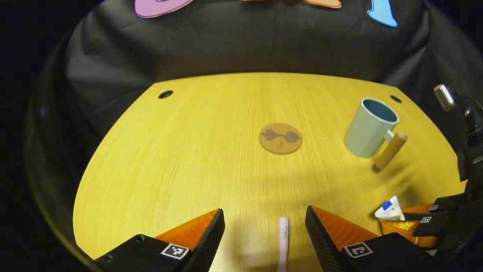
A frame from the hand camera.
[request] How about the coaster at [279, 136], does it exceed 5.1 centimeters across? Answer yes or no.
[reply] Yes
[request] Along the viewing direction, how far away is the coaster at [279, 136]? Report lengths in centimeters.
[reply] 29.9
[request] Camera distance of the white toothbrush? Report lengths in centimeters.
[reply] 17.6
